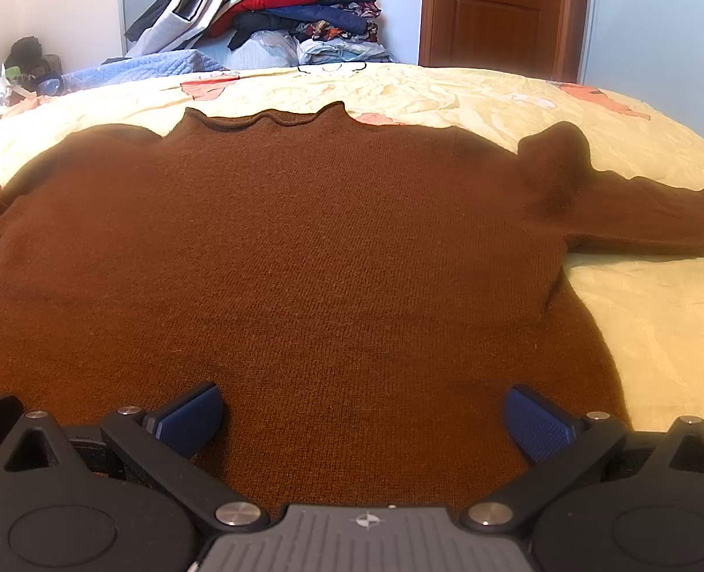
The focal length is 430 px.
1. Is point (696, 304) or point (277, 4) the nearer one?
point (696, 304)
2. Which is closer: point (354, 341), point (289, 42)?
point (354, 341)
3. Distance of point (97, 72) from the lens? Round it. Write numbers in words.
eighty-three centimetres
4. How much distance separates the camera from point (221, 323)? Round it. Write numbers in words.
seventeen centimetres
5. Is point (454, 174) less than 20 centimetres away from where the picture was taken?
no
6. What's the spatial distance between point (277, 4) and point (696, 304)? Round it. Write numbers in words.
one hundred ninety-four centimetres
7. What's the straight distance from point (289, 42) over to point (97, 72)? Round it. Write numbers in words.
one hundred twelve centimetres
